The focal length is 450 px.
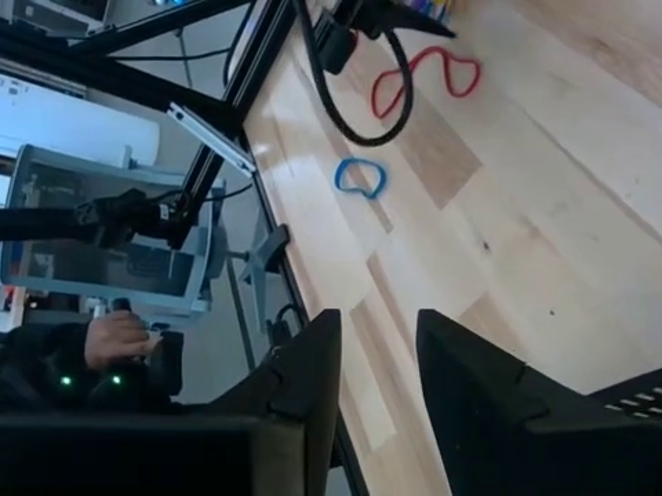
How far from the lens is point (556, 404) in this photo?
6.0cm

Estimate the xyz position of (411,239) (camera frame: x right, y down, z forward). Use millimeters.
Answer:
(64, -7, 357)

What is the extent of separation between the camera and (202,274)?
1.63 metres

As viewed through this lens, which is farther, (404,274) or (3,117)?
(3,117)

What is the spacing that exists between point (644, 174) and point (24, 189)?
165.7 cm

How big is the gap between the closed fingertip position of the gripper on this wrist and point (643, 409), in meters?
0.14

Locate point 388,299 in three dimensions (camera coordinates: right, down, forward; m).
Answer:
(0.047, 0.042, 0.366)

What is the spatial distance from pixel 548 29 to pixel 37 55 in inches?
21.76

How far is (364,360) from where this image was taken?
14.85 inches

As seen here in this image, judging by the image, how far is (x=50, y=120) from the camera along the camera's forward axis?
3.50 metres

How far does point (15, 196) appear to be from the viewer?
140.6cm

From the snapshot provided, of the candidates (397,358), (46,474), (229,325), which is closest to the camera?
(46,474)

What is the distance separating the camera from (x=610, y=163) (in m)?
0.24

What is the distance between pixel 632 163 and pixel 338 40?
0.20m

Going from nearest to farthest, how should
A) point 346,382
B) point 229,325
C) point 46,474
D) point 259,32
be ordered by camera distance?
point 46,474 → point 346,382 → point 259,32 → point 229,325

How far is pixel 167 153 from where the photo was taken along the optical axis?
3880 mm

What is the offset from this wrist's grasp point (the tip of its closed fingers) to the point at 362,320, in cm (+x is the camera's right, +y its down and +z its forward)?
(1.5, 4.4, 28.0)

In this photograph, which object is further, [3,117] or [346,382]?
[3,117]

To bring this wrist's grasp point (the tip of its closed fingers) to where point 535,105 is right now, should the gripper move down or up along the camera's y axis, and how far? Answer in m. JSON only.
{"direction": "up", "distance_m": 0.111}

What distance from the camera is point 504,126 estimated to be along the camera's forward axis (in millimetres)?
303

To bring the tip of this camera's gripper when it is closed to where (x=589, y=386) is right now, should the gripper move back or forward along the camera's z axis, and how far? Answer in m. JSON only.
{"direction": "forward", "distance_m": 0.124}

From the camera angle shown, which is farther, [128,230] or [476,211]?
[128,230]

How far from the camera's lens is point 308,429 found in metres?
0.06

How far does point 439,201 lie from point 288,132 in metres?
0.27

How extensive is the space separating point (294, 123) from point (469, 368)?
509 millimetres

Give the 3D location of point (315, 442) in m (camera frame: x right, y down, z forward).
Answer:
(-0.002, 0.030, 0.068)

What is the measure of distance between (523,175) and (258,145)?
0.41m
